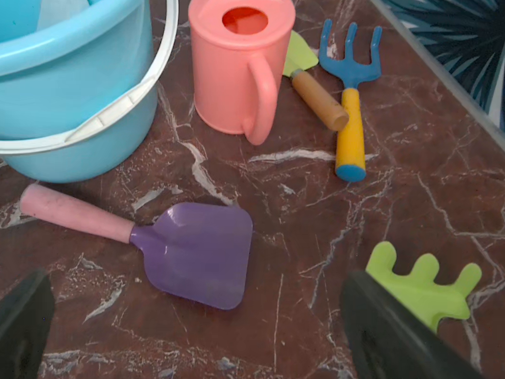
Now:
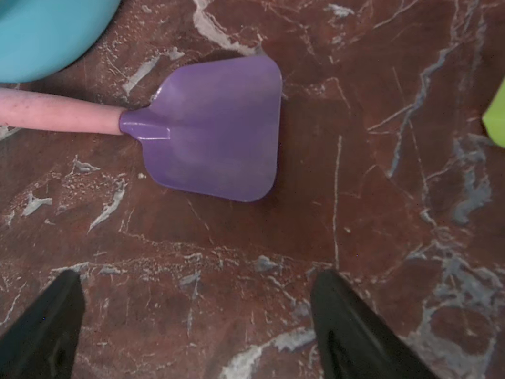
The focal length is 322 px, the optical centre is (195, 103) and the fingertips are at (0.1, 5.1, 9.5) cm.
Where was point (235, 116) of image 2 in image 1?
[218, 246]
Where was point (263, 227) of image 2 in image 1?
[227, 334]
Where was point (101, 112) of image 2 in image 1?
[118, 223]
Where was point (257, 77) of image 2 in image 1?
[236, 222]
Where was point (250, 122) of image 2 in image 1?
[228, 253]
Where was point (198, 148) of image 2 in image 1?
[188, 265]
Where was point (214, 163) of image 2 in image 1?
[198, 277]
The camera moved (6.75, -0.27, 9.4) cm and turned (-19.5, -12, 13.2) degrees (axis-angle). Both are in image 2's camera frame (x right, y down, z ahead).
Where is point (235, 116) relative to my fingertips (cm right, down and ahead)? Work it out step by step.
Same point in image 1: (218, 246)
Lens distortion: small
Without the rotation = (218, 246) rotated by (19.5, 12, -13.2) degrees = (302, 116)
Shift in x = 302 - 235 = 67 px
Pixels from centre = 302 - 195 = 107 px
Depth = (focal length * move right - pixels from centre * move ahead) / shift = (322 * 6.75 - 107 * 9.4) / 67 = (2173.5 - 1005.8) / 67 = 1167.7 / 67 = 17.4 cm
Right of the camera = (x - centre x) * depth / focal length = (235 - 195) * 17.4 / 322 = 2.2 cm
Down from the camera = (y - centre y) * depth / focal length = (116 - 103) * 17.4 / 322 = 0.7 cm
Offset = (right, down, depth) - fingertips = (2.2, 0.7, 17.4) - (0.1, 5.1, 9.5) = (2.1, -4.4, 7.9) cm
Between the fingers? no
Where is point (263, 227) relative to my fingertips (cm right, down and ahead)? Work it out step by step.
Same point in image 1: (227, 334)
Lens distortion: small
Without the rotation = (227, 334) rotated by (19.5, 12, -13.2) degrees = (323, 186)
Shift in x = 323 - 263 = 60 px
Pixels from centre = 323 - 195 = 128 px
Depth = (focal length * move right - pixels from centre * move ahead) / shift = (322 * 6.75 - 128 * 9.4) / 60 = (2173.5 - 1203.2) / 60 = 970.3 / 60 = 16.2 cm
Right of the camera ~ 3.5 cm
Down from the camera ~ 5.8 cm
Offset = (right, down, depth) - fingertips = (3.5, 5.8, 16.2) - (0.1, 5.1, 9.5) = (3.4, 0.7, 6.7) cm
Between the fingers? no
